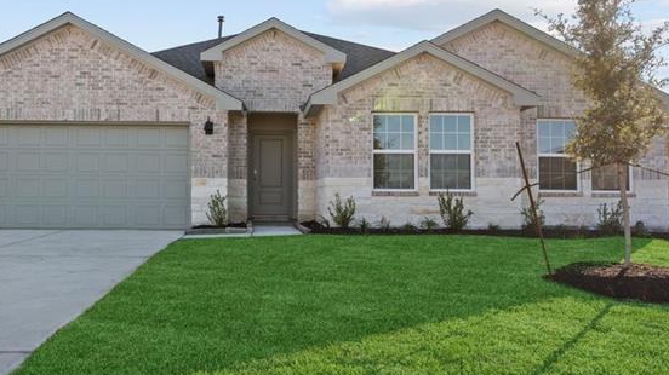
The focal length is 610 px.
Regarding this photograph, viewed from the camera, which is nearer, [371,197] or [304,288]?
[304,288]

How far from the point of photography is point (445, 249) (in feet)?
33.1

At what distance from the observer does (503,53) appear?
1572 cm

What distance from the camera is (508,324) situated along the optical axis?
5.47 metres

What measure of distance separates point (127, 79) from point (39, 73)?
6.66ft

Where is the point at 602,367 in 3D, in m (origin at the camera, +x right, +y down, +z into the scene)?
(1.82, 1.22, 4.39)

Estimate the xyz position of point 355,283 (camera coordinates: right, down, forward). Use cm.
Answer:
(23, 111, 712)

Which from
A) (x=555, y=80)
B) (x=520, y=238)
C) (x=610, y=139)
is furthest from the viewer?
(x=555, y=80)

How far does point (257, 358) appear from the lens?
426cm

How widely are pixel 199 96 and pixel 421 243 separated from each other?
6.39m

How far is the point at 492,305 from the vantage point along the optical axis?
20.4 ft

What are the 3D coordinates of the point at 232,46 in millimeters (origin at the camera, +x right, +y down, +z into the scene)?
(-2621, -3592, 15279)

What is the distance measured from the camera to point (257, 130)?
1578 cm

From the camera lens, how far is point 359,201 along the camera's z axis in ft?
45.5

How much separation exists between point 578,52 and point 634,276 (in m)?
2.85

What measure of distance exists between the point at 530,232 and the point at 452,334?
9.08m

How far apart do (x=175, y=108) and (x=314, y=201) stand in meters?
4.11

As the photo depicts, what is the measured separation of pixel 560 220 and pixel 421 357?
1106cm

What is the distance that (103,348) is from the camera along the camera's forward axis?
4.35 m

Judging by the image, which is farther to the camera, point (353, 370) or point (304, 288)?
point (304, 288)

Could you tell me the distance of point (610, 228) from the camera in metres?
14.1

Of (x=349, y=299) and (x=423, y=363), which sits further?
(x=349, y=299)

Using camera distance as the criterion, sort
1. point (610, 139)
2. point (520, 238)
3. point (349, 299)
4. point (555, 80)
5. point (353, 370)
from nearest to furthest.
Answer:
point (353, 370) < point (349, 299) < point (610, 139) < point (520, 238) < point (555, 80)
